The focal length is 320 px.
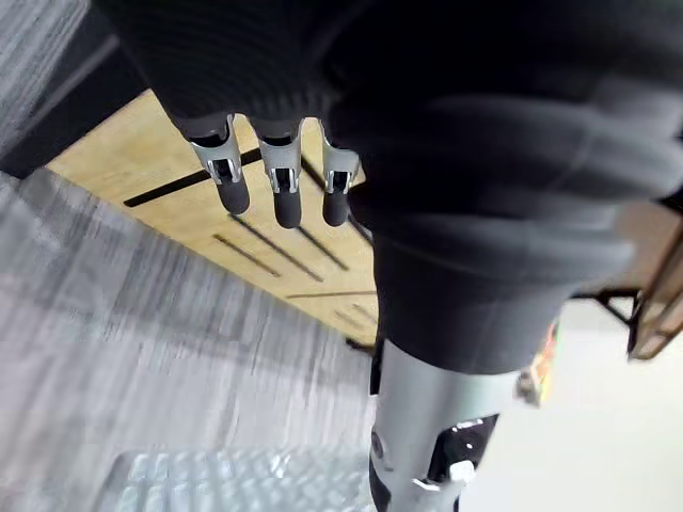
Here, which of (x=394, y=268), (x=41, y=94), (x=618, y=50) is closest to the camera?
(x=618, y=50)

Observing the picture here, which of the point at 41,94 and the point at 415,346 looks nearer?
the point at 415,346

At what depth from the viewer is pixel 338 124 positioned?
0.071 m

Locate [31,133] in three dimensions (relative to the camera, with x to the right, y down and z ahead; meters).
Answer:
(-0.482, -0.201, 0.480)

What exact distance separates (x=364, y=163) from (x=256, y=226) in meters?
0.661

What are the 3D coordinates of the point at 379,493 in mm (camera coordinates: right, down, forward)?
(10, 75, 107)

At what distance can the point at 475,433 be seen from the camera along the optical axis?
0.081 m

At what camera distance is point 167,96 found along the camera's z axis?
0.298 ft

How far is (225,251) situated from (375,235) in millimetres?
779

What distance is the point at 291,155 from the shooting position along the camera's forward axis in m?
0.158

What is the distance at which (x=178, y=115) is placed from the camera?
3.93 inches

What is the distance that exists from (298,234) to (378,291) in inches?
25.15

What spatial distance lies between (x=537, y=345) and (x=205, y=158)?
146 millimetres

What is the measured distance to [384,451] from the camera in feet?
0.315

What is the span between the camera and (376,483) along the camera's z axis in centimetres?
10.7

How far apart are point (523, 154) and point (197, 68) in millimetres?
79

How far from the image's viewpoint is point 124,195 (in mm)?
615

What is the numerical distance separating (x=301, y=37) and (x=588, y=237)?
0.227ft

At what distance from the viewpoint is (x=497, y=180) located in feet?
0.175

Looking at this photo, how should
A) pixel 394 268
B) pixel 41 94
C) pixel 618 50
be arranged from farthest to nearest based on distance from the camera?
pixel 41 94, pixel 394 268, pixel 618 50

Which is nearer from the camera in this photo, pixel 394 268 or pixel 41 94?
pixel 394 268

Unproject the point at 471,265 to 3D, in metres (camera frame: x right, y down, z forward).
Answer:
(0.022, 0.000, 0.059)

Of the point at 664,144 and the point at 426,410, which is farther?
the point at 426,410
